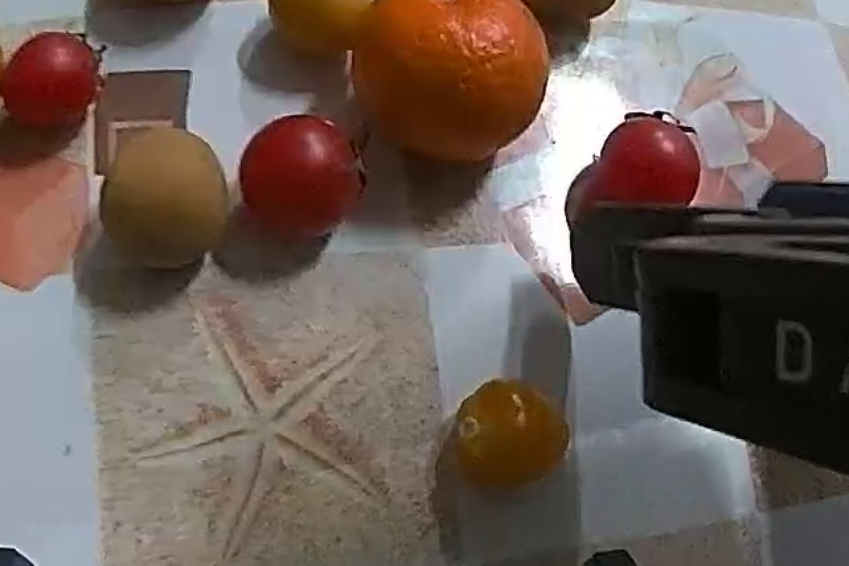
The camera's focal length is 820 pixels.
Width across the red tomato seen at (299,173), please. In inches, please. Answer in a sentence.
I'd put it at 0.9 inches.
Estimate the tan round fruit seen at (167,192)'s real width, not how big it looks in the image. In inches, please. Tell me briefly.
Something like 0.9 inches.
I'm about to grab the yellow cherry tomato seen at (512,430). How wide is it? In inches, please. Tell me briefly.
Maybe 0.8 inches.
